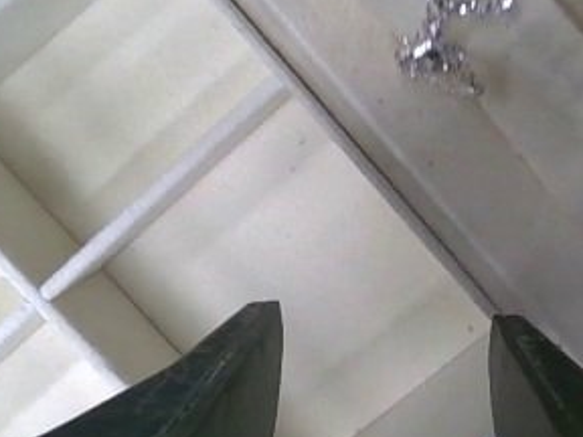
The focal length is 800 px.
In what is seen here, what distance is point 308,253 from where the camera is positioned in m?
0.216

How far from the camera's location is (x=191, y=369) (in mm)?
113

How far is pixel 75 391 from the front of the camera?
231 mm

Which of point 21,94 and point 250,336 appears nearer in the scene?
point 250,336

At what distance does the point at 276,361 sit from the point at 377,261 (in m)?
0.069

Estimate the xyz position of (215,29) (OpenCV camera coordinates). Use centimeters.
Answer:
(-1.9, -4.8, 20.8)

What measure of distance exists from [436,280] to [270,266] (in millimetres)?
45

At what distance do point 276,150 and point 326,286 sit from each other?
0.129 feet

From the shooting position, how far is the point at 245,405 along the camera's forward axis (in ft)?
0.398

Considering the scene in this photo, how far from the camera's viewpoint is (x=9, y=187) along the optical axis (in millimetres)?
219

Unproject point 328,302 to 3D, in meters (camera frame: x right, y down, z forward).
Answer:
(0.011, 0.023, 0.219)

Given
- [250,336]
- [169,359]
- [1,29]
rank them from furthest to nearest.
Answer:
[169,359]
[1,29]
[250,336]

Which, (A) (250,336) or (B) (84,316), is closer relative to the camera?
(A) (250,336)

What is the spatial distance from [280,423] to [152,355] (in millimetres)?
41

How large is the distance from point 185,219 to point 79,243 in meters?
0.030

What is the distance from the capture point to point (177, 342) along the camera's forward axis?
22.7cm

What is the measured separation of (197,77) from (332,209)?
0.049 meters

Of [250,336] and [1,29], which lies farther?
[1,29]

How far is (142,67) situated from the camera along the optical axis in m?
0.213

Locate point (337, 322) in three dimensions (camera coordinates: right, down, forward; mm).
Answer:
(13, 29, 220)

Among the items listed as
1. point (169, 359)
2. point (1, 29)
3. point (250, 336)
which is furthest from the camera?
point (169, 359)

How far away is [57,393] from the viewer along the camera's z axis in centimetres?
23.2

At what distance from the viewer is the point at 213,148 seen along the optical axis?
0.687ft
